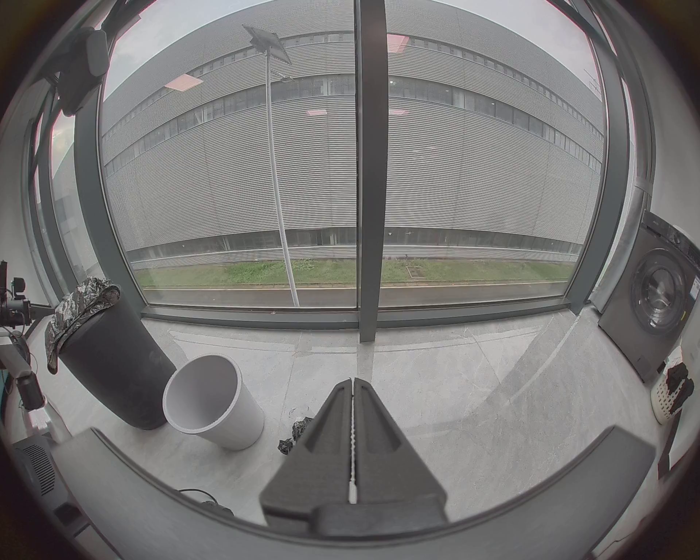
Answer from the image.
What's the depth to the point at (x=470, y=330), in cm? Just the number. 78.9
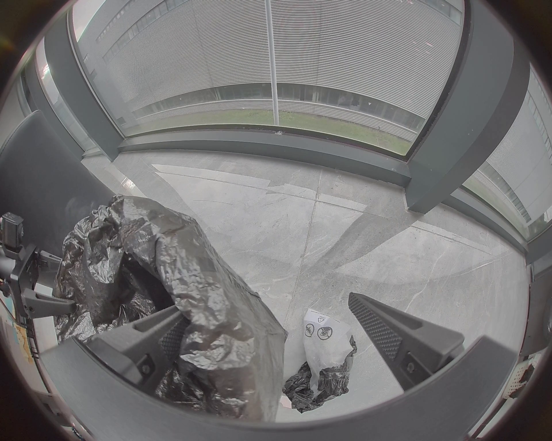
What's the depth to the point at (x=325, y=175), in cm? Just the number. 38.2
